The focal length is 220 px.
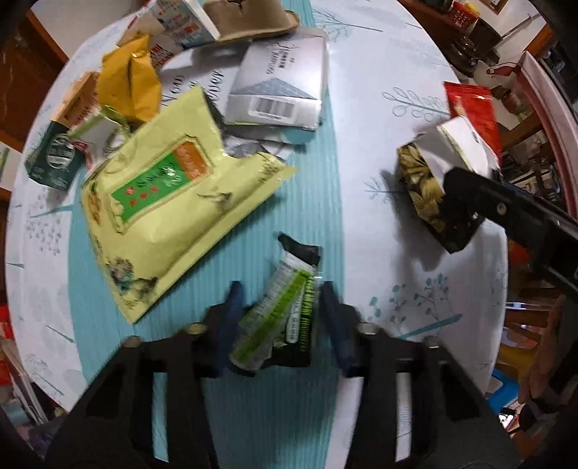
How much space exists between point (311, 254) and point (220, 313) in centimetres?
6.4

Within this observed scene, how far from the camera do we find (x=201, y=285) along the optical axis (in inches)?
5.19

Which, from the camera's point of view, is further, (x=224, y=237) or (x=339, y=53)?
(x=339, y=53)

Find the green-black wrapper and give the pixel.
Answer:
[280,307]

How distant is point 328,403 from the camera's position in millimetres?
121

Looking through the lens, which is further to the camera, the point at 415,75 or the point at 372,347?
the point at 415,75

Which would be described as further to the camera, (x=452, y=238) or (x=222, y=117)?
(x=222, y=117)

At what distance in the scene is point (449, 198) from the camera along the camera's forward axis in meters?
0.10

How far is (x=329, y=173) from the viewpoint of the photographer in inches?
5.64

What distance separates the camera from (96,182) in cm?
11.5

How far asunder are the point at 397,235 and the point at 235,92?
0.484ft

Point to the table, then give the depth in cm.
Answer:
(361, 108), 15.2 cm

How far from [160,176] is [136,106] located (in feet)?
0.22

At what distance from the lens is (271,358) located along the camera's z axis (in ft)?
0.37

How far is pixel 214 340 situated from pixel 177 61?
0.787 ft

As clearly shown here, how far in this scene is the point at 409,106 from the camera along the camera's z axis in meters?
0.15

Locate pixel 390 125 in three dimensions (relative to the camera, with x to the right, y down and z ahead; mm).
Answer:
(85, -81, 150)

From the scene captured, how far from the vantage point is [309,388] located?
123 millimetres

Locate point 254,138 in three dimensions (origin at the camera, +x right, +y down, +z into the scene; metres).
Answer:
(-0.020, -0.061, 0.143)

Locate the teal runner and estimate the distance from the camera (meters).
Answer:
(310, 201), 0.140 meters
